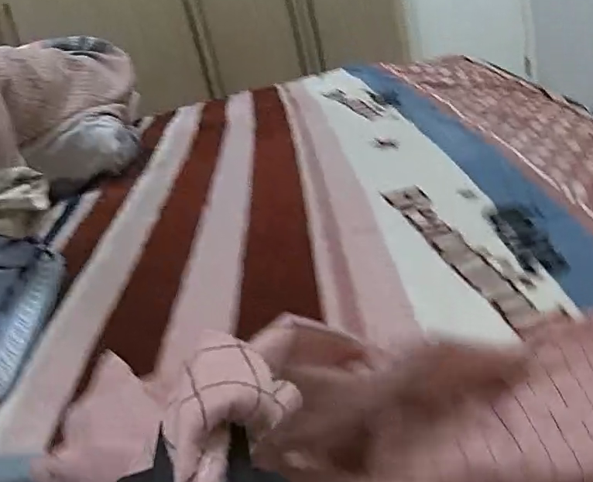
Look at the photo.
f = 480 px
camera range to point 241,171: 28.6 inches
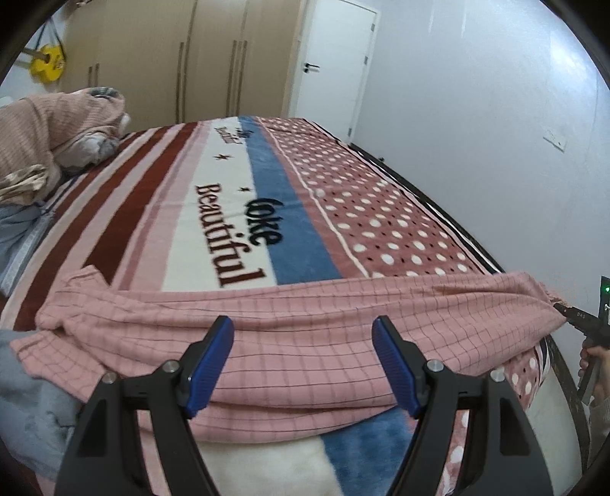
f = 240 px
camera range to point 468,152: 49.7 inches
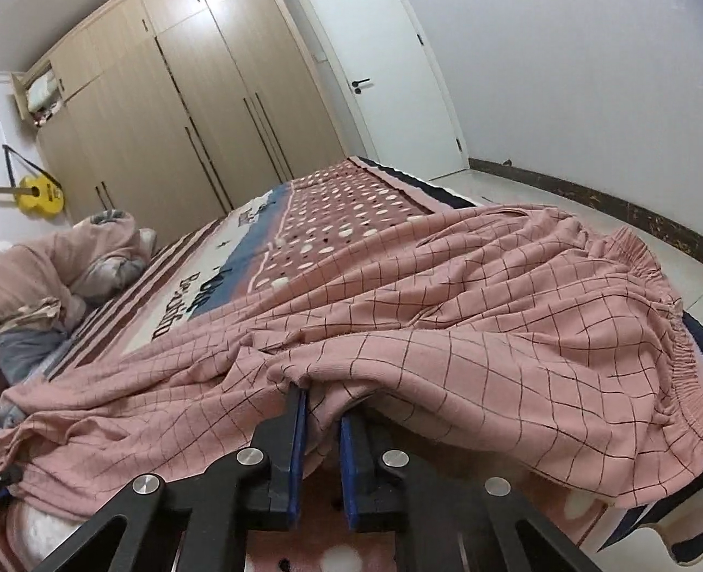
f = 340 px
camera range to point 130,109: 66.1 inches
